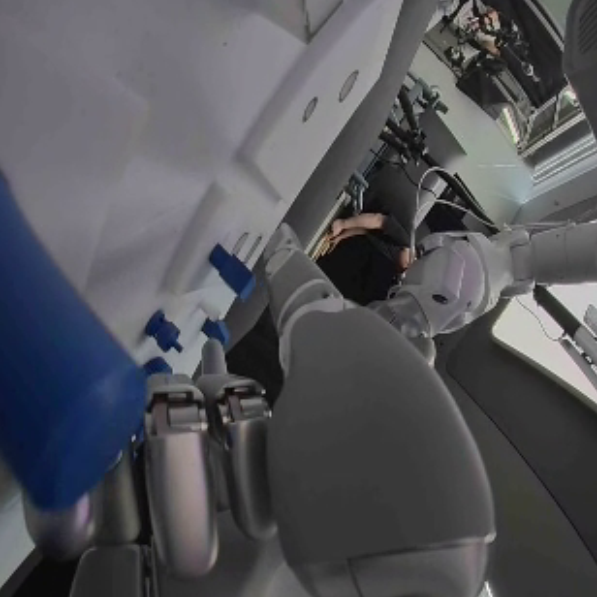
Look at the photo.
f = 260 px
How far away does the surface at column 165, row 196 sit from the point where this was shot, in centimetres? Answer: 9 centimetres
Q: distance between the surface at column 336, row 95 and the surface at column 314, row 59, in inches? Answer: 2 inches
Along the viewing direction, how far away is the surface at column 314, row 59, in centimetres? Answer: 11 centimetres
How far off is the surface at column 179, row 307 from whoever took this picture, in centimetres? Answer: 16 centimetres
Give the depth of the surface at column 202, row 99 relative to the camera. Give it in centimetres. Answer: 8 centimetres
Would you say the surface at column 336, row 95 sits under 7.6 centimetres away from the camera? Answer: no
